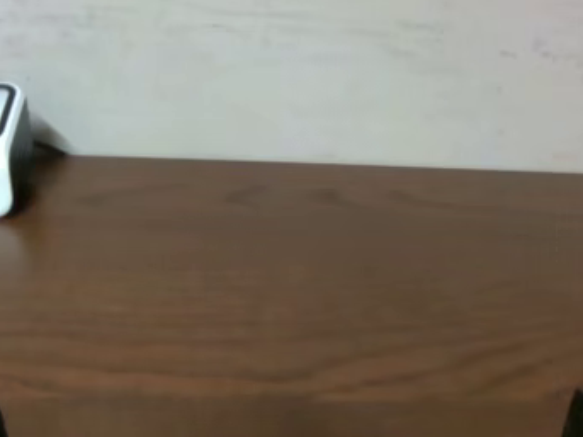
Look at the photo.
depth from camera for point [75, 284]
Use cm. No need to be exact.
Its depth is about 40 cm.

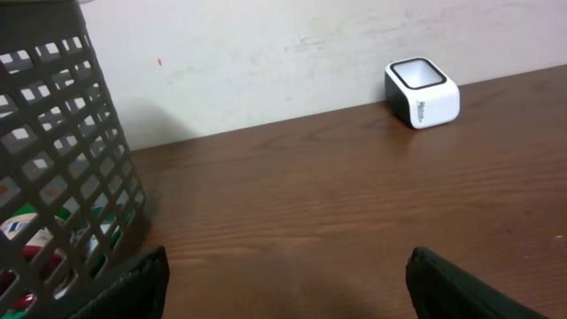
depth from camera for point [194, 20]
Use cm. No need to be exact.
Its depth is about 52 cm.

